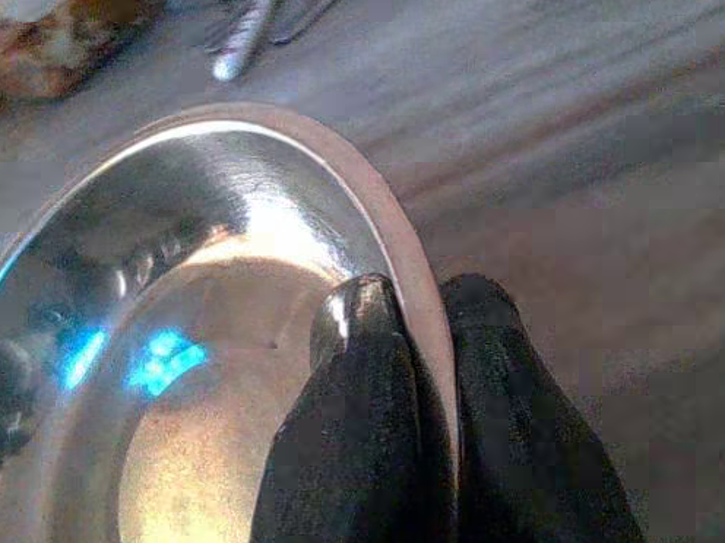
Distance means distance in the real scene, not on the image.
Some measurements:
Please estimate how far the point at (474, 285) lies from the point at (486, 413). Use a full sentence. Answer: The 3D distance between the point at (474, 285) and the point at (486, 413) comes to 31 mm.
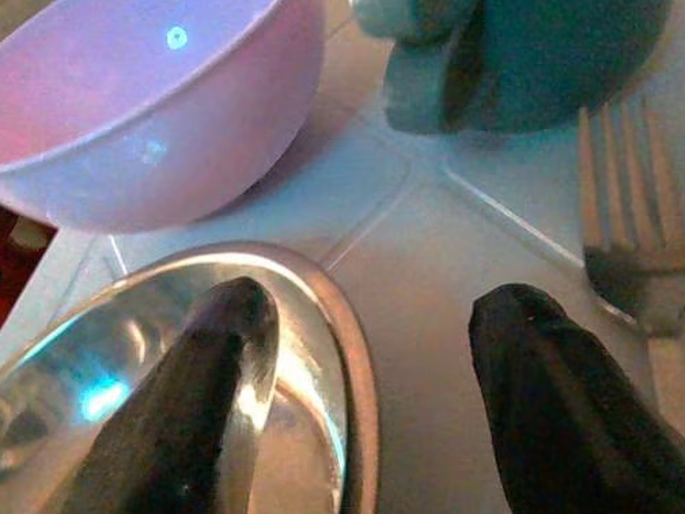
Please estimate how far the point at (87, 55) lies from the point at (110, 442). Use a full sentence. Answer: The 3D distance between the point at (87, 55) and the point at (110, 442) comes to 225 mm.
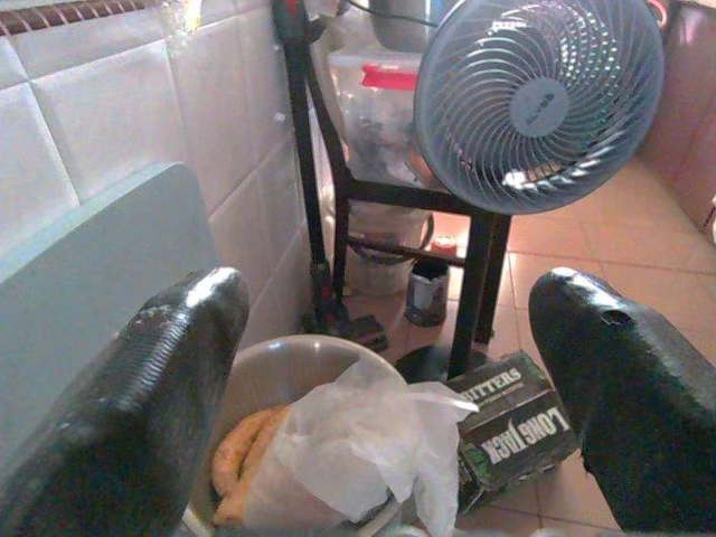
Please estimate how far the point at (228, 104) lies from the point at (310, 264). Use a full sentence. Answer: The 3D distance between the point at (228, 104) and the point at (310, 264) comes to 431 mm.
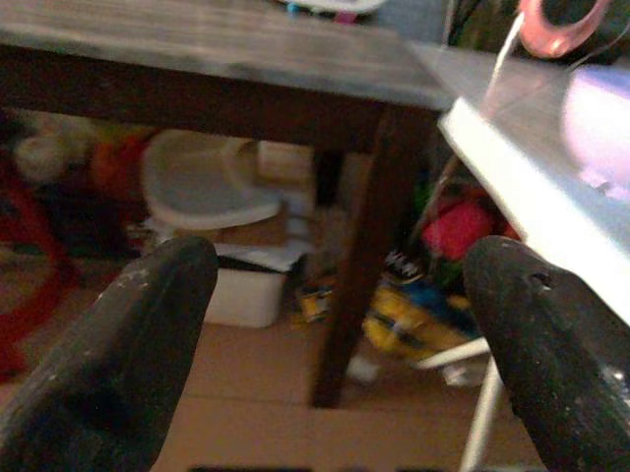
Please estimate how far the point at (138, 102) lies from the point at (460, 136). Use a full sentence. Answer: The 3D distance between the point at (138, 102) and the point at (460, 136) comes to 347 mm.
